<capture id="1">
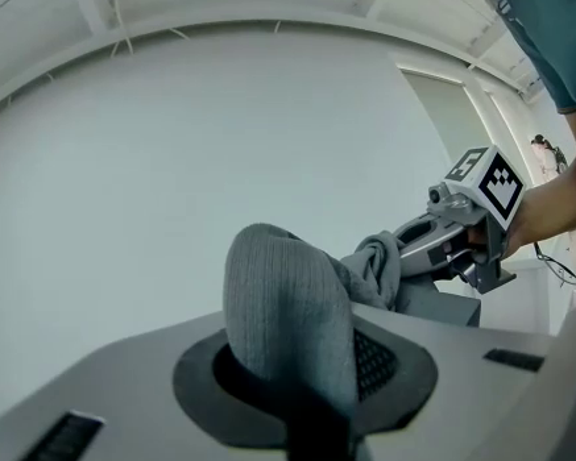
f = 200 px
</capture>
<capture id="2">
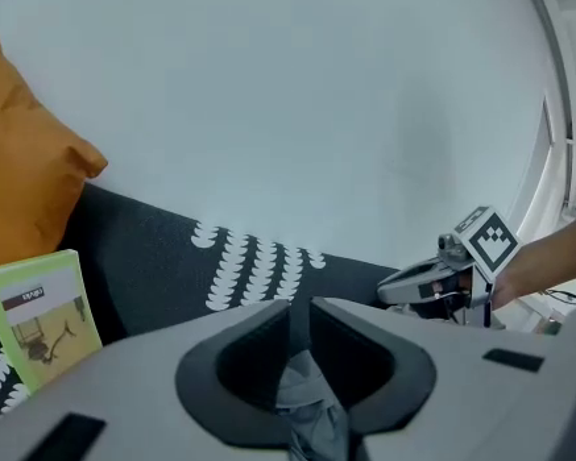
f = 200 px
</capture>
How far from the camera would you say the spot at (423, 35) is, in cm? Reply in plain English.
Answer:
It's 32.6 centimeters away.
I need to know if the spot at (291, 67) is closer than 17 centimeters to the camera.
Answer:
no
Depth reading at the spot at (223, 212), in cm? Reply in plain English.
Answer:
It's about 42.6 centimeters away.
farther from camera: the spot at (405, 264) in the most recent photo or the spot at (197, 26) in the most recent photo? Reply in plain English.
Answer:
The spot at (405, 264) in the most recent photo, I'd say.
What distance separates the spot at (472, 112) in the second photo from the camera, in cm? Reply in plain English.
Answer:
I'd estimate 47.6 centimeters.
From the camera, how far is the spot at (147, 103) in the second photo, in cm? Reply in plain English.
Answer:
That's 29.4 centimeters.
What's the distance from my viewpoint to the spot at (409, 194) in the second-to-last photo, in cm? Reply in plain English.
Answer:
Close to 100.4 centimeters.
